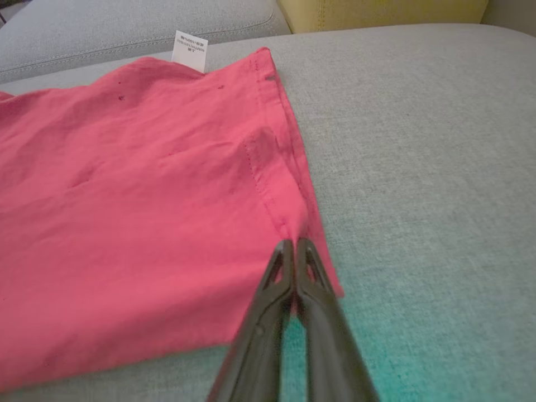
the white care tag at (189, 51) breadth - 1.0 in
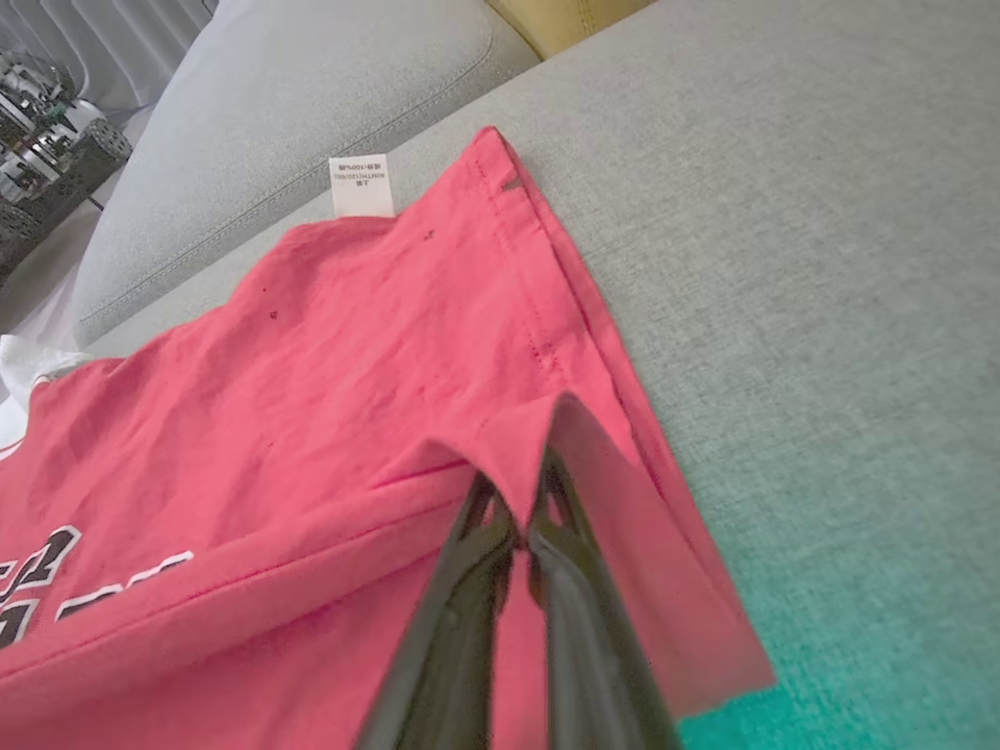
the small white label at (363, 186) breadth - 1.0 in
